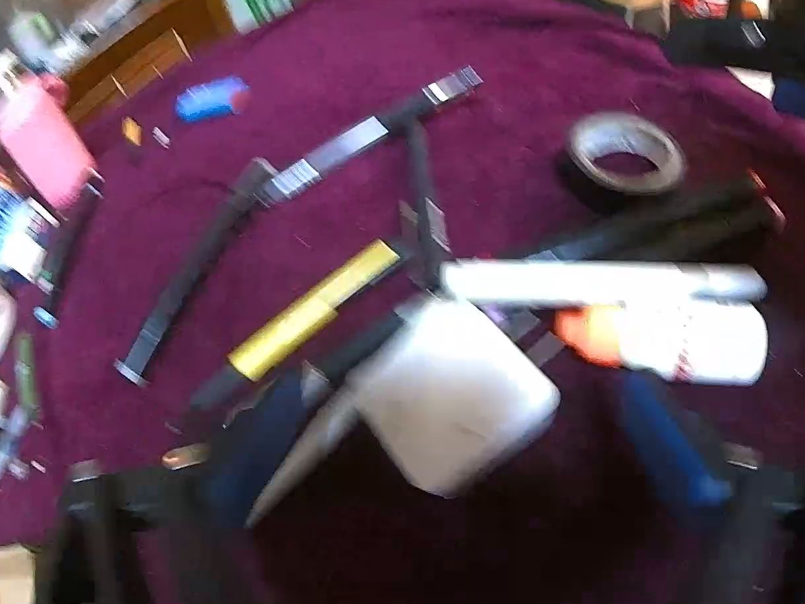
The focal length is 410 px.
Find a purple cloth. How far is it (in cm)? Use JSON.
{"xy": [466, 40], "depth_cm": 31.6}
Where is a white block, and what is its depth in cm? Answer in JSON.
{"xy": [459, 404], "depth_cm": 11.8}
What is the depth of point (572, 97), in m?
0.242
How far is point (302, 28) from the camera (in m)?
0.411
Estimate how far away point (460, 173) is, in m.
0.210
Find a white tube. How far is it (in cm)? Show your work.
Location: (598, 285)
Edges: (602, 305), (603, 262)
Apparent size = sqrt((603 - 602)^2 + (305 - 262)^2) = 43 px
True size ≈ 1.5 cm
Distance = focal length * true size / apparent size = 410 * 1.5 / 43 = 14.3 cm
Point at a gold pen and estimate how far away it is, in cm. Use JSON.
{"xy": [320, 311], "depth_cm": 16.3}
